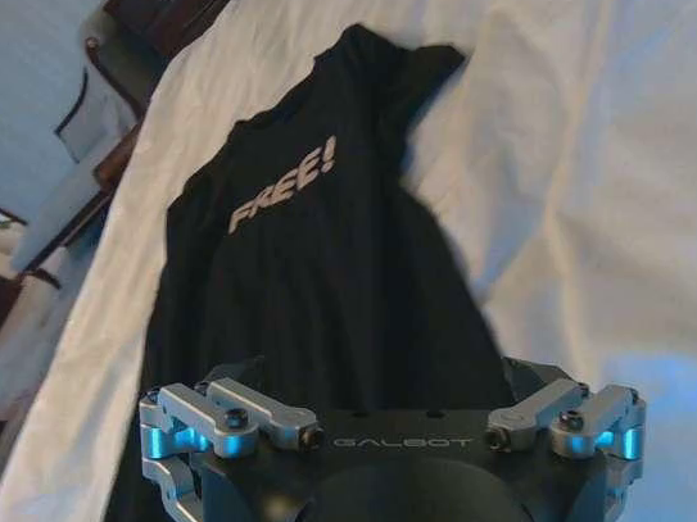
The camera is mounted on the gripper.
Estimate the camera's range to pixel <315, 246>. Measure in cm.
Somewhere near 47.0 centimetres.

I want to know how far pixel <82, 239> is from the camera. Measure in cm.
Looks like 410.7 centimetres.

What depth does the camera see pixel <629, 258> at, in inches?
Somewhere near 11.0 inches.

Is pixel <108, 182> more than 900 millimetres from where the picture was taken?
Yes.

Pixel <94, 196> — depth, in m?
It's 3.316 metres away.

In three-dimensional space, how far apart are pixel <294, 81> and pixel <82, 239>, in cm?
approx 393.2 centimetres

